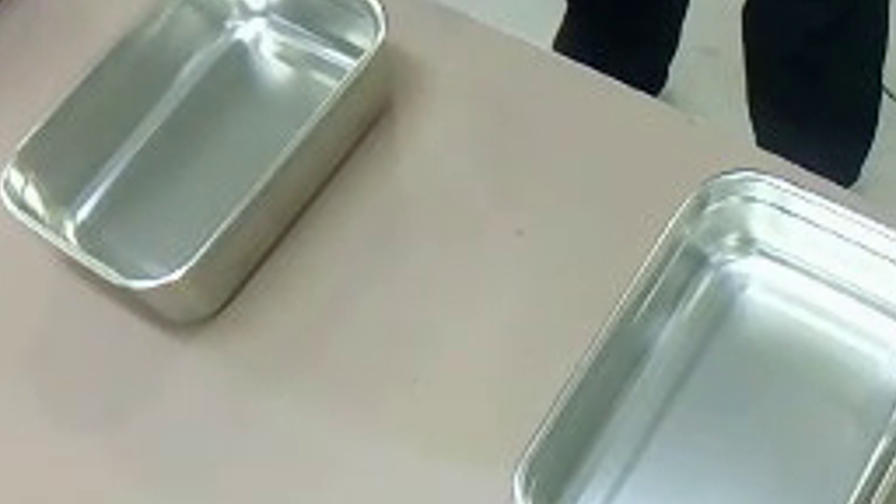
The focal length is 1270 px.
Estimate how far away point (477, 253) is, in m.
0.581
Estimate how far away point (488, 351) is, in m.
0.560
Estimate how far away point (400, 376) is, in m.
0.560
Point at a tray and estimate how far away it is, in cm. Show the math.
Position in the image: (712, 470)
Endpoints: (602, 336), (891, 484)
Size in pixels = sqrt((891 - 602)^2 + (484 - 336)^2) = 325 px
Physical size ≈ 13.2 cm
Depth = focal length * physical size / size in pixels = 1270 * 13.2 / 325 = 51.6 cm
